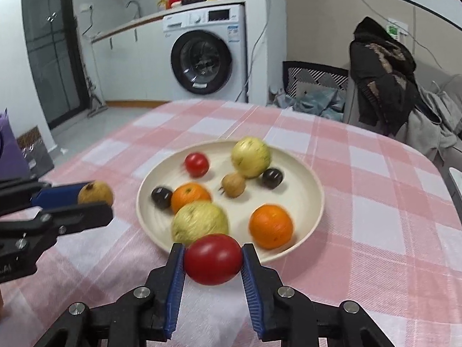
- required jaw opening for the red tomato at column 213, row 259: 0.030 m.
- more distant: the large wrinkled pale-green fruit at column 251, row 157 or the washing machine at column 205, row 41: The washing machine.
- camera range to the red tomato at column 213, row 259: 0.103 m.
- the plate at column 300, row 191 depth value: 0.239 m.
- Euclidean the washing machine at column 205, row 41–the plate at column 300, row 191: 1.345 m.
